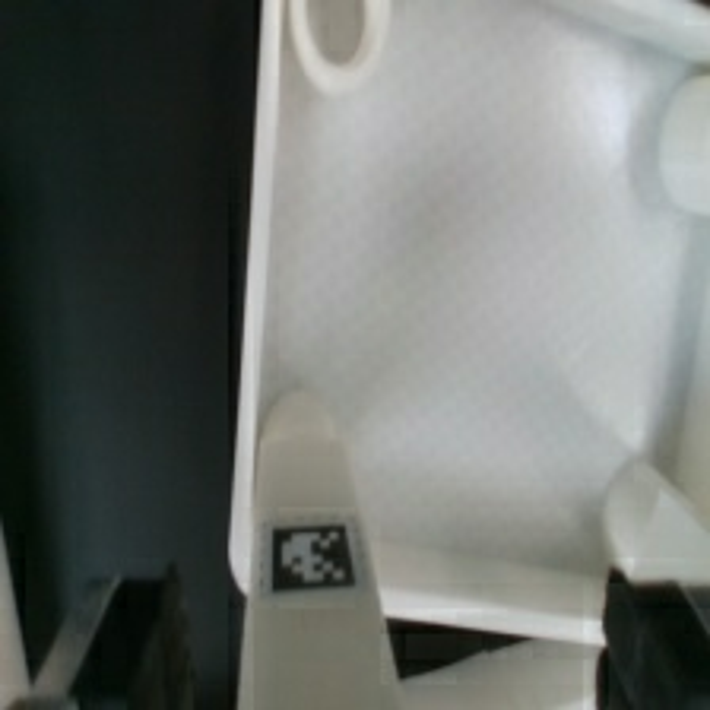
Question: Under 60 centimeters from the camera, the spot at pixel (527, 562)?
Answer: Yes

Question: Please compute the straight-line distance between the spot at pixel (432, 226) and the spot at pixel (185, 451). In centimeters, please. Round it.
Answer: Around 12 centimeters

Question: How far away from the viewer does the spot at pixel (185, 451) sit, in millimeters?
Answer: Around 208 millimeters

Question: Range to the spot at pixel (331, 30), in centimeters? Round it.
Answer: Around 19 centimeters

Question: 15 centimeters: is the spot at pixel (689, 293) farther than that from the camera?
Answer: Yes

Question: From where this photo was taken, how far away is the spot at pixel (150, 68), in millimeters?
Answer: Around 186 millimeters

